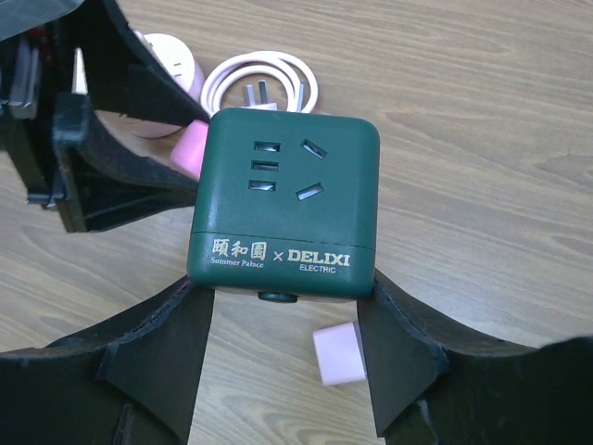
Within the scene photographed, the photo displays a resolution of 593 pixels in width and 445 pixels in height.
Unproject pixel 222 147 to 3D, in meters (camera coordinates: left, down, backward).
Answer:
(0.024, -0.024, -0.115)

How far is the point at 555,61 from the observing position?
0.328m

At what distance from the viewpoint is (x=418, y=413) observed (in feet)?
0.242

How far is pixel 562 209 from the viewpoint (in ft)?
0.968

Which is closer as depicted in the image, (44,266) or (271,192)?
(271,192)

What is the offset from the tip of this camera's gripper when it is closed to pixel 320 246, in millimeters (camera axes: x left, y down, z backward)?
(-12, -13, 41)

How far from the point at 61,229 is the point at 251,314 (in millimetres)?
210

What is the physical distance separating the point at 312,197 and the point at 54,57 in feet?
0.435

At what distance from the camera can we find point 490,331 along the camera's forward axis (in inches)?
11.00

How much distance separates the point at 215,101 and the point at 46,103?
0.671 ft

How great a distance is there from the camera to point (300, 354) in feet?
0.965

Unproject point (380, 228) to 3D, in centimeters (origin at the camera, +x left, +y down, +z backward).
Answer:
(-7.0, 0.3, -31.2)

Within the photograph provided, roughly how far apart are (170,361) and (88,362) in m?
0.039

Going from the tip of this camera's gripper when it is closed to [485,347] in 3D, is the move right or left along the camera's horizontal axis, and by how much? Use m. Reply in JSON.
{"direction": "right", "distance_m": 0.039}

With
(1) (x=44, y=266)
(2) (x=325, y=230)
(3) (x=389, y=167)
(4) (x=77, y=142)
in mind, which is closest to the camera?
(2) (x=325, y=230)

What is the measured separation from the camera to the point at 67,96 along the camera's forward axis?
0.138 meters

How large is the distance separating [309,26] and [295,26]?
15 millimetres

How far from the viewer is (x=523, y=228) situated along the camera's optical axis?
29.5cm

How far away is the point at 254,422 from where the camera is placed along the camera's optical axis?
286mm

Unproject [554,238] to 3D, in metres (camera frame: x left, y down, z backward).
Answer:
(-0.205, 0.011, -0.290)

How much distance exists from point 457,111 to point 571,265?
158mm

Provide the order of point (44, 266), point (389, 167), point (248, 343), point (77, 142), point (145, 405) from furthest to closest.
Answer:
point (44, 266), point (389, 167), point (248, 343), point (77, 142), point (145, 405)

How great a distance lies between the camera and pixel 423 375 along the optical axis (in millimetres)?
70

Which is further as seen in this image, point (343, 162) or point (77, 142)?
point (77, 142)

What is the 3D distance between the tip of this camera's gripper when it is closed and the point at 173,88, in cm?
15.2

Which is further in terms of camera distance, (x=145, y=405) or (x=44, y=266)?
(x=44, y=266)

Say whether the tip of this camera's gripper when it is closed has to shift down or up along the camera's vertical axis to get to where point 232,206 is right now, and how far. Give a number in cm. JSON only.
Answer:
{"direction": "up", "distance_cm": 2.5}
